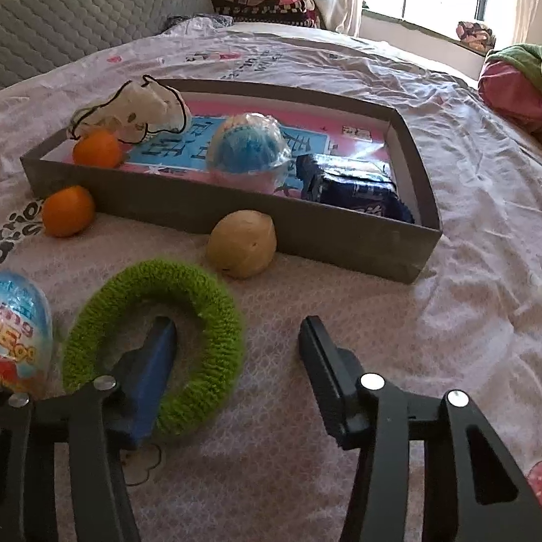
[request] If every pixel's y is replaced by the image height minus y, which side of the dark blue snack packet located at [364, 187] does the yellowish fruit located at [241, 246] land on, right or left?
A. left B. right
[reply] A
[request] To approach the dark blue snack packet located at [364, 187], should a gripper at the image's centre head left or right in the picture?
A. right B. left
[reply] A
